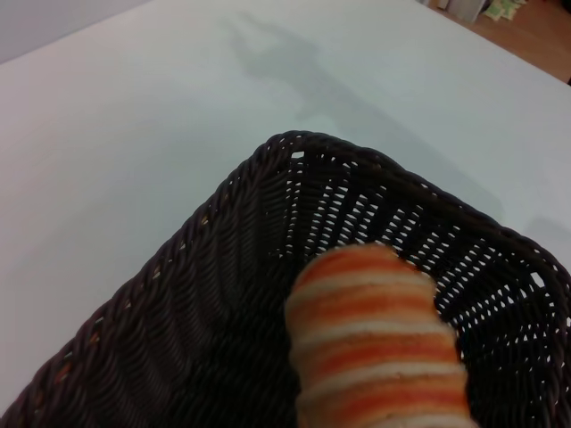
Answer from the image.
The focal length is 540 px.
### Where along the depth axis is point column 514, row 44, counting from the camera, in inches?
81.0 in

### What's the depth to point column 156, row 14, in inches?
26.4 in

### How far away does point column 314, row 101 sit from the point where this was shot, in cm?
61.6 cm

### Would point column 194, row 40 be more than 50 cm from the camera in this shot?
Yes

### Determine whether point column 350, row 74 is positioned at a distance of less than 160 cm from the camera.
Yes

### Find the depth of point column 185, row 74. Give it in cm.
60.8 cm

